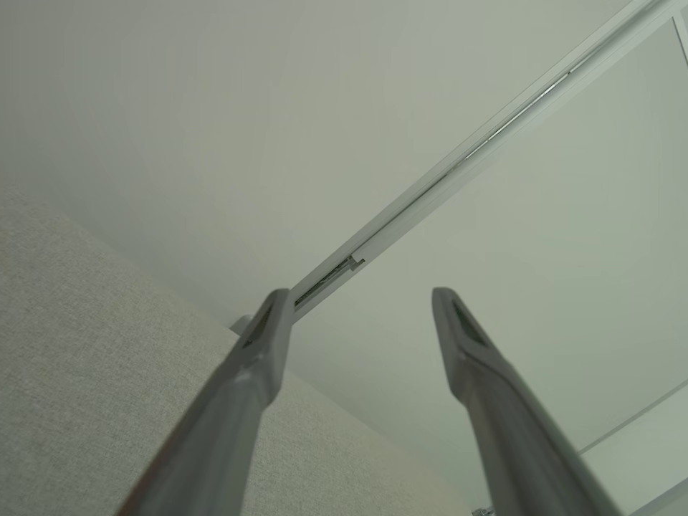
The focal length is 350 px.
[INFO] the surface at (608, 59) camera distance: 25 inches
[INFO] depth at the surface at (185, 59): 23 inches
[INFO] estimated depth of the surface at (537, 231): 30 inches
